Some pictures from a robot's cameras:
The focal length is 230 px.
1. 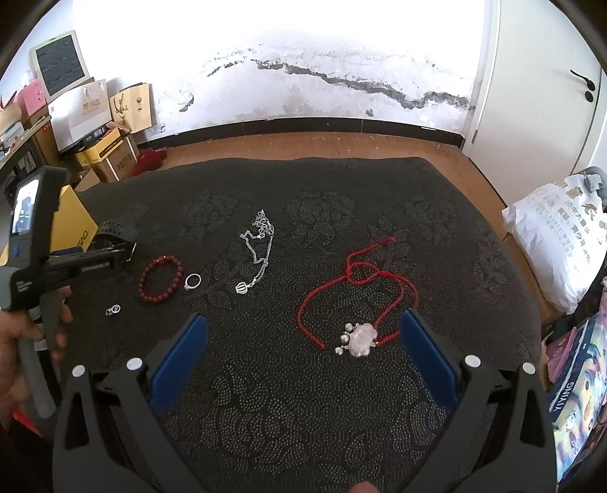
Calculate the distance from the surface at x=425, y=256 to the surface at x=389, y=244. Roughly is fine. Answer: A straight line from the surface at x=425, y=256 to the surface at x=389, y=244 would be 47 mm long.
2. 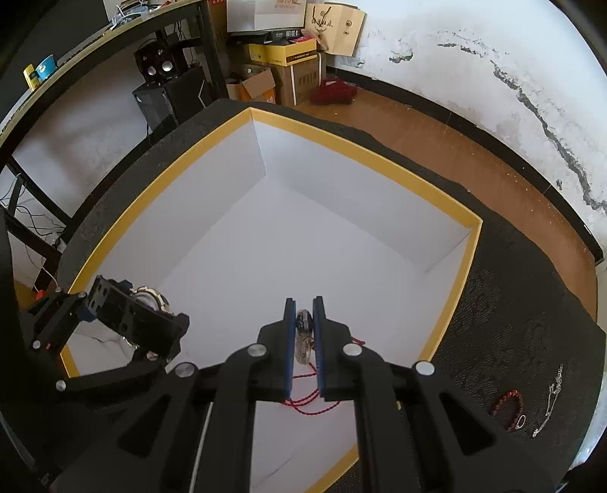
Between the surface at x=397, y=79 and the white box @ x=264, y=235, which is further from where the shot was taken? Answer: Comparing how far the white box @ x=264, y=235 and the surface at x=397, y=79 are from the camera, the farther is the surface at x=397, y=79.
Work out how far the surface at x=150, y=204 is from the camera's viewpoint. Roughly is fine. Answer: As far as I can tell, the surface at x=150, y=204 is 172 mm from the camera.
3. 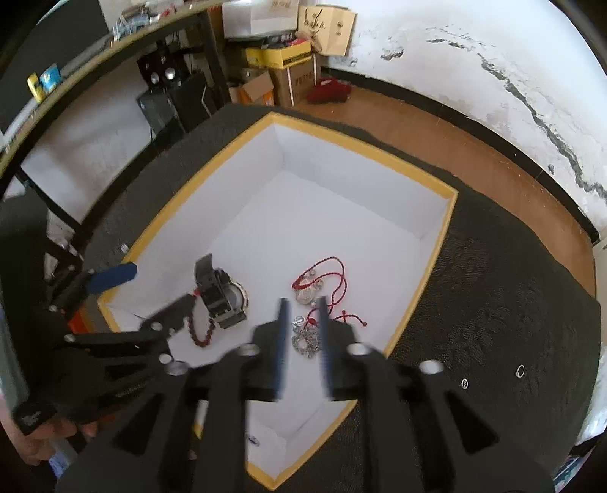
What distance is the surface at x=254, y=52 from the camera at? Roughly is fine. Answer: The distance between the camera and the surface at x=254, y=52 comes out to 882 mm.
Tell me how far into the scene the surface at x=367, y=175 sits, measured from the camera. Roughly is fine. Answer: Along the camera's viewing axis, the surface at x=367, y=175 is 259 mm out.
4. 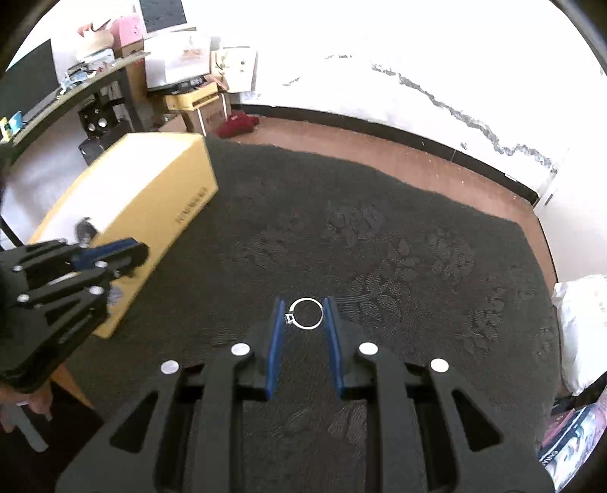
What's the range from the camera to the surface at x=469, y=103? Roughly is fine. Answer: The surface at x=469, y=103 appears at a camera distance of 927 mm.
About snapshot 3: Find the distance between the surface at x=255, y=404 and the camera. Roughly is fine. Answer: The surface at x=255, y=404 has a depth from the camera of 217 mm.
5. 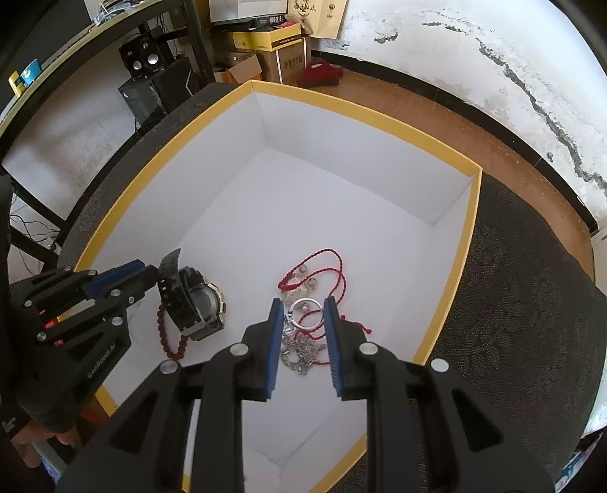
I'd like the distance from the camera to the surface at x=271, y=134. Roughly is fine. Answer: The camera sees the surface at x=271, y=134 at a depth of 263 mm.
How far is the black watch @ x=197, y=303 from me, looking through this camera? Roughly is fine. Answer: From where the picture was taken, the black watch @ x=197, y=303 is about 179 mm away.
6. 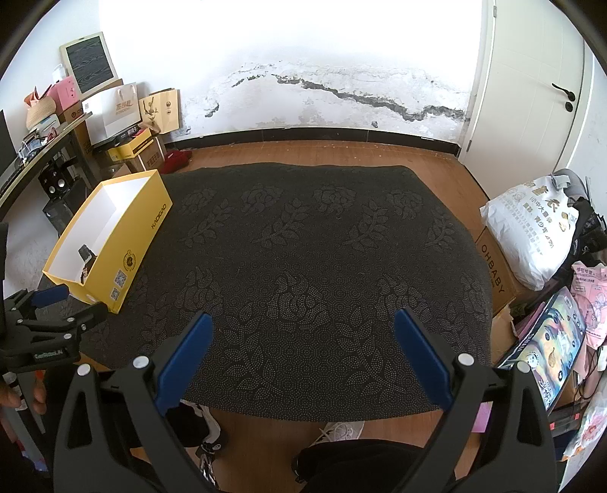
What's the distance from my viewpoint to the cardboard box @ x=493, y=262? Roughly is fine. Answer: From where the picture was taken, the cardboard box @ x=493, y=262 is about 697 mm away.
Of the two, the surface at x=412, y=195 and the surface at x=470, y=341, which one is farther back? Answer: From the camera's viewpoint, the farther of the surface at x=412, y=195 and the surface at x=470, y=341 is the surface at x=412, y=195.
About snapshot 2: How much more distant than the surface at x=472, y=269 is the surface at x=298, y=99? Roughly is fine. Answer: Relative to the camera, the surface at x=298, y=99 is deeper than the surface at x=472, y=269 by 868 mm.
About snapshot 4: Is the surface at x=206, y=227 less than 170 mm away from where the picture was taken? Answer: Nope.
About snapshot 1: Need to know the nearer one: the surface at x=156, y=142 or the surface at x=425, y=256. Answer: From the camera's viewpoint, the closer of the surface at x=156, y=142 and the surface at x=425, y=256 is the surface at x=425, y=256.
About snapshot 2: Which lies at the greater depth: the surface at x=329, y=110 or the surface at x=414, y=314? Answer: Depth comparison of the surface at x=329, y=110 and the surface at x=414, y=314: the farther is the surface at x=329, y=110.
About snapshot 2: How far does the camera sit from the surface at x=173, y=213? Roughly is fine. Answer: Measured from the camera, the surface at x=173, y=213 is 203 mm away.
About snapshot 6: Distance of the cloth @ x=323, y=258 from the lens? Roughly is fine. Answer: Relative to the camera, the cloth @ x=323, y=258 sits at a depth of 398 mm.
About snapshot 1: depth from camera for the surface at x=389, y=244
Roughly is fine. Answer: The surface at x=389, y=244 appears at a camera distance of 262 mm.
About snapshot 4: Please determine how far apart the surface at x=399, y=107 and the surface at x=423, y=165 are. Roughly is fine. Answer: The actual distance between the surface at x=399, y=107 and the surface at x=423, y=165 is close to 399 mm.
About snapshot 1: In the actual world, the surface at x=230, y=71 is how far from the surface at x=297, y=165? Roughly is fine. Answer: The distance separating the surface at x=230, y=71 and the surface at x=297, y=165 is roughly 1238 mm.
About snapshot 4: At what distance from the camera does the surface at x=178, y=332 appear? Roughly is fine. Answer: Along the camera's viewing axis, the surface at x=178, y=332 is 231 mm out.
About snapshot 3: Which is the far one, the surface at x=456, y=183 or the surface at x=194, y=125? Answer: Of the surface at x=456, y=183 and the surface at x=194, y=125, the one sitting further away is the surface at x=194, y=125.
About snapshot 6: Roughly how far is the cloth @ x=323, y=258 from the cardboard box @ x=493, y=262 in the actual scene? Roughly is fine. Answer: As the crow flies, the cloth @ x=323, y=258 to the cardboard box @ x=493, y=262 is 771 mm.
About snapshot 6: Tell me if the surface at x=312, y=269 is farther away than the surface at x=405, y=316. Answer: Yep.
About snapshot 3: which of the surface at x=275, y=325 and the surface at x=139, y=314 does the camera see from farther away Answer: Of the two, the surface at x=275, y=325 and the surface at x=139, y=314, the farther is the surface at x=139, y=314.
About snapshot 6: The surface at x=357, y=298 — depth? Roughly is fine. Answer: The z-distance from the camera to the surface at x=357, y=298 is 348 mm.
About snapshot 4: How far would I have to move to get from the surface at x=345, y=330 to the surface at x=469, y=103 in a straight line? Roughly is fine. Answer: The surface at x=345, y=330 and the surface at x=469, y=103 sit about 1559 mm from each other.
